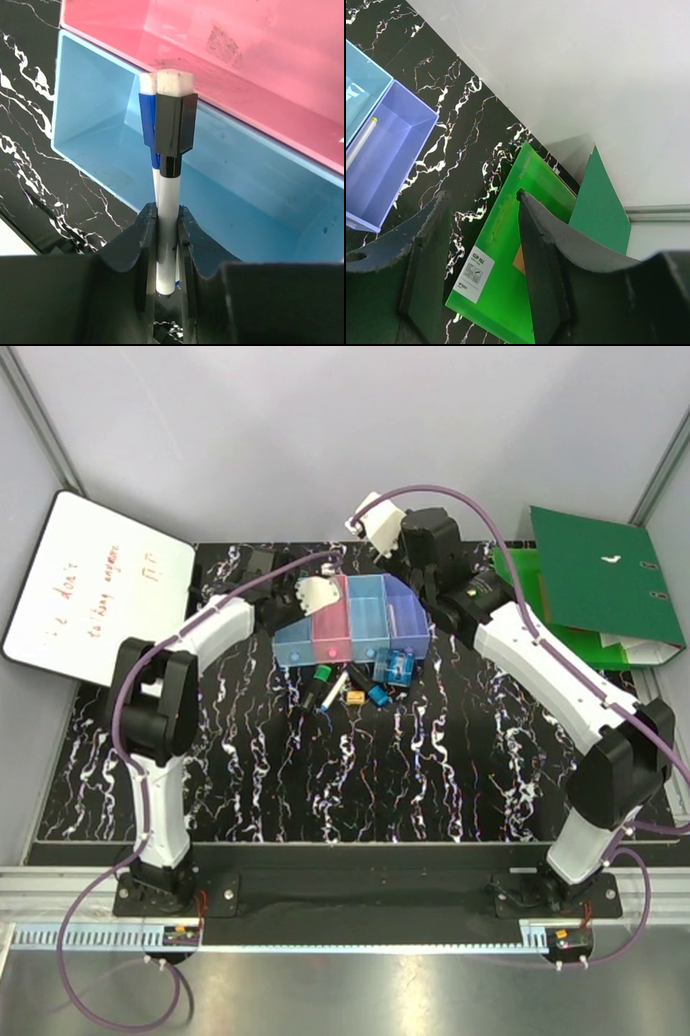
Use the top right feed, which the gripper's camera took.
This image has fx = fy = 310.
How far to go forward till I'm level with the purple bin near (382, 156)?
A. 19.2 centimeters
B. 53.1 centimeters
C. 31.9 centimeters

A.

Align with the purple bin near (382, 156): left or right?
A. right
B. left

B.

